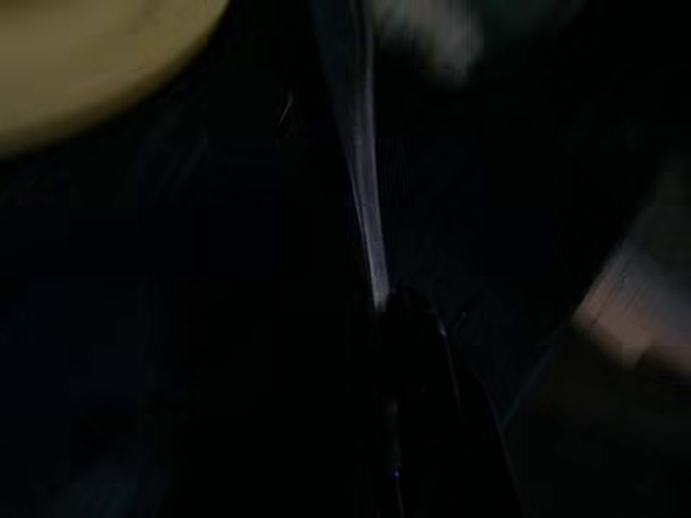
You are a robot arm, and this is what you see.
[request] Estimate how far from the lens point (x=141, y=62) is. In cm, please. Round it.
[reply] 15 centimetres
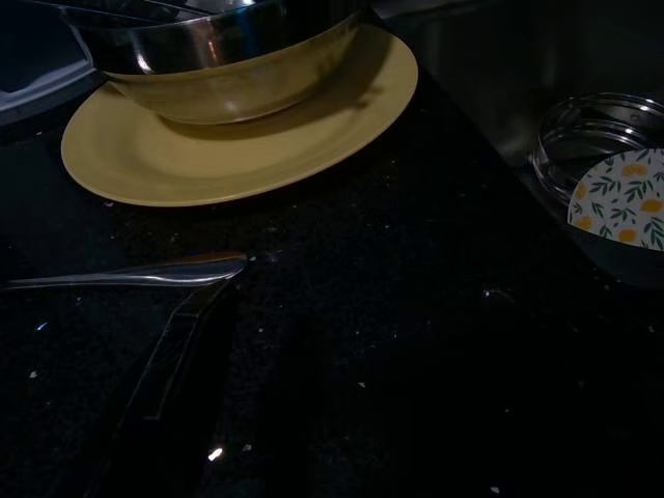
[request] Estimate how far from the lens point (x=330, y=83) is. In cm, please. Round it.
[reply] 27 centimetres
